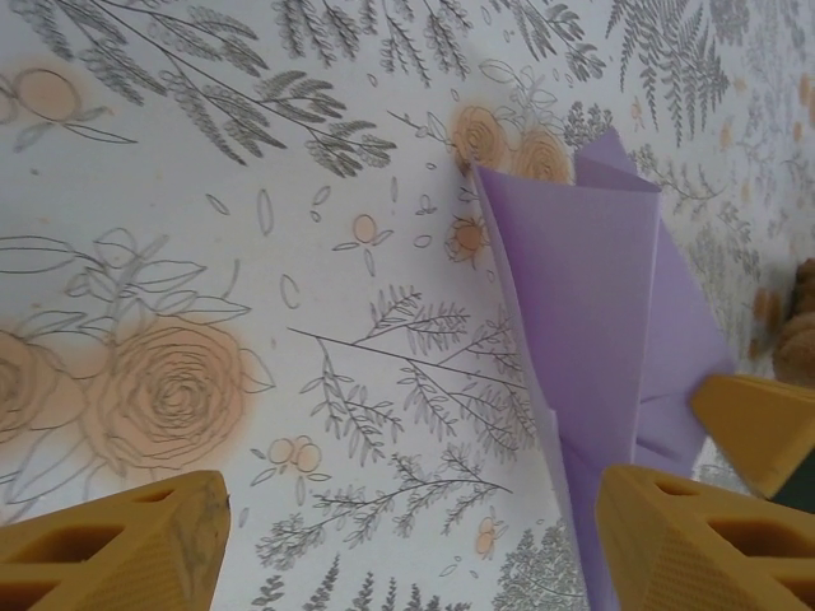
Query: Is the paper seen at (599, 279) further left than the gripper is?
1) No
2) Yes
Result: 1
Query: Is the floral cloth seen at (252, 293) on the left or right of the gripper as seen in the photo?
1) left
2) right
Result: 1
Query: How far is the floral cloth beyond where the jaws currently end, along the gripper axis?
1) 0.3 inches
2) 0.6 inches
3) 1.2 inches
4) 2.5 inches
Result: 4
